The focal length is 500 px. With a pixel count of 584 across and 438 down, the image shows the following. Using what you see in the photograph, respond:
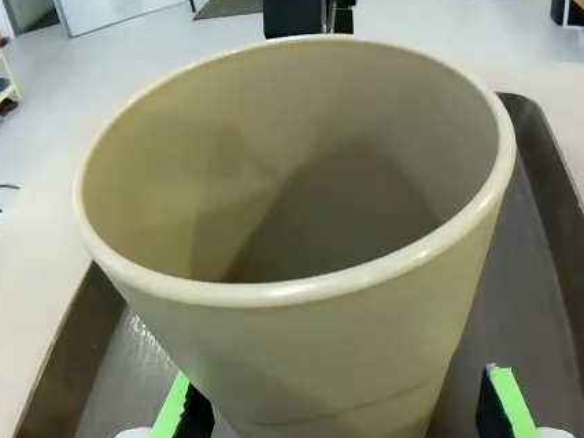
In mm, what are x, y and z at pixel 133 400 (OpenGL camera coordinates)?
(-83, -92, -237)

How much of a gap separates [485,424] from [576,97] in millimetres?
380

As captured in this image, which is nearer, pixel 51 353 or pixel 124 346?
pixel 51 353

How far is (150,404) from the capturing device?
23.3 centimetres

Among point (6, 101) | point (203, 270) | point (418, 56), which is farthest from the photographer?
point (6, 101)

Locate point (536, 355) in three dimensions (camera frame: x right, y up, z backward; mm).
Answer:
(120, -67, -219)

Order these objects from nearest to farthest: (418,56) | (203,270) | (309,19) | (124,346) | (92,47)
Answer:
(418,56)
(203,270)
(309,19)
(124,346)
(92,47)

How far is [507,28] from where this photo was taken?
257.3 centimetres

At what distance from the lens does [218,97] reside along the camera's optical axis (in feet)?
0.378

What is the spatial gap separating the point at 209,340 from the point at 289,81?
0.071m

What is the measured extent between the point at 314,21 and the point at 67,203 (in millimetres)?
265

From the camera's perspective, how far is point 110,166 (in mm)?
97

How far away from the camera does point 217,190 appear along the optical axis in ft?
0.404

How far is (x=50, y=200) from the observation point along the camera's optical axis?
39.3 centimetres

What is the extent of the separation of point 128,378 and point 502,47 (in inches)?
104.02

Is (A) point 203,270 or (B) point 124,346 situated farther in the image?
(B) point 124,346

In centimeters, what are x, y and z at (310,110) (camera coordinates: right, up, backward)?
(0.4, 2.7, -12.1)

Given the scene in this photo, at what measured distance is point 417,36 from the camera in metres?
2.569

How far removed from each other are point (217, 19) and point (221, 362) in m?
3.495

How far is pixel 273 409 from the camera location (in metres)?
0.085

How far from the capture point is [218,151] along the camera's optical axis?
0.120 m

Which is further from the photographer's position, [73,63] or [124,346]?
[73,63]
